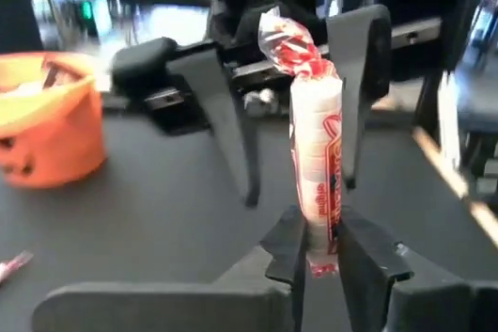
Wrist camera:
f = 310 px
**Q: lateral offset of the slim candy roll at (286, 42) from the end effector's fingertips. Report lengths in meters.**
0.011 m to the left

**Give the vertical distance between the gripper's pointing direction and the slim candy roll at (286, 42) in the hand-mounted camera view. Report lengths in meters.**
0.060 m up

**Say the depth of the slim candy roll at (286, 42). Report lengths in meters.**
Approx. 0.077 m

